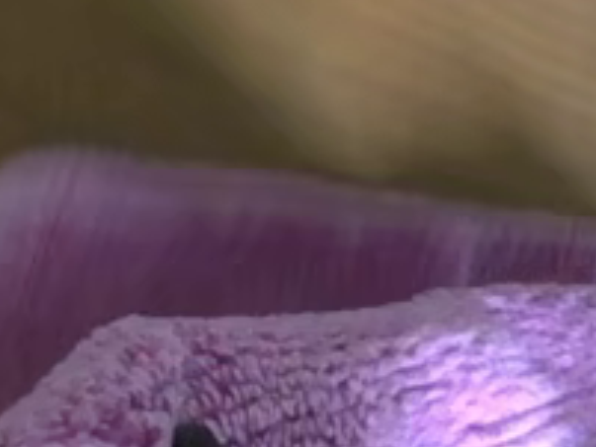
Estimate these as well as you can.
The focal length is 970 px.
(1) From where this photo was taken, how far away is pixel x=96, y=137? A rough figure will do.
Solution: 18 cm, roughly.
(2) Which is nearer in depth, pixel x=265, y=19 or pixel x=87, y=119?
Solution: Pixel x=87, y=119 is the nearer one.
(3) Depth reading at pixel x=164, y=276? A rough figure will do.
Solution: Close to 18 cm.
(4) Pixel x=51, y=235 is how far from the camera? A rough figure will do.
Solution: The depth is 17 cm.
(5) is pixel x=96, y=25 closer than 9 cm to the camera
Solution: no
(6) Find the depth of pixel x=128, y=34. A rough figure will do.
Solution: Approximately 19 cm.
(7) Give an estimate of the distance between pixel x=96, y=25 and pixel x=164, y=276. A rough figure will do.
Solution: Roughly 5 cm.
